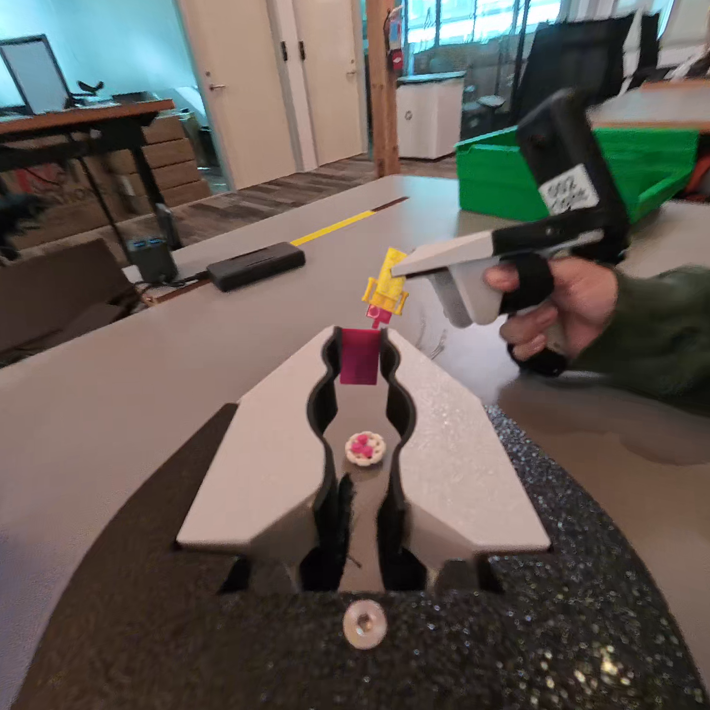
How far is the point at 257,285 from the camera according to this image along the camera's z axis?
19.69 inches

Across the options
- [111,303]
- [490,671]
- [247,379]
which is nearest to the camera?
[490,671]

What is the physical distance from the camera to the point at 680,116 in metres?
1.38

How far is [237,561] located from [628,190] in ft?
1.95

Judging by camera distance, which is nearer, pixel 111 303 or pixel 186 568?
pixel 186 568

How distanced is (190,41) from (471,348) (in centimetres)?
430.6

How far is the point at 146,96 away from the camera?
10.854ft

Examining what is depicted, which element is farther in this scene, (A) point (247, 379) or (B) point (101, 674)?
(A) point (247, 379)

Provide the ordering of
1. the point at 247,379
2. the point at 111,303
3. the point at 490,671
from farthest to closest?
the point at 111,303 > the point at 247,379 > the point at 490,671

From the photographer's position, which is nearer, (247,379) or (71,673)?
(71,673)

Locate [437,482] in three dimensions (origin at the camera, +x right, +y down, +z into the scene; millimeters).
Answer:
(17, 26, 73)

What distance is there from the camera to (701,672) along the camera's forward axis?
5.79 inches

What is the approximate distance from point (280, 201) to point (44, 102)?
1894 millimetres

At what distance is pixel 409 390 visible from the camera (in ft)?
0.33

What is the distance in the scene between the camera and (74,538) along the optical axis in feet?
0.74

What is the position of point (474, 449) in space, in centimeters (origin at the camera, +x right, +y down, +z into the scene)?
(2.7, 2.1, 8.0)

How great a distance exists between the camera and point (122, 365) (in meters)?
0.38

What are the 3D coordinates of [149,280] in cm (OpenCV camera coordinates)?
(-28.5, -10.2, 52.2)

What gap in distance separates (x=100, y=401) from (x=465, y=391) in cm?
35.1

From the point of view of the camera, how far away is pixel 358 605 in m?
0.05

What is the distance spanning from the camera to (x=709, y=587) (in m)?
0.17

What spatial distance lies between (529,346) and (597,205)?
111 mm

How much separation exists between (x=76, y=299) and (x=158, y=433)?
1.111 feet
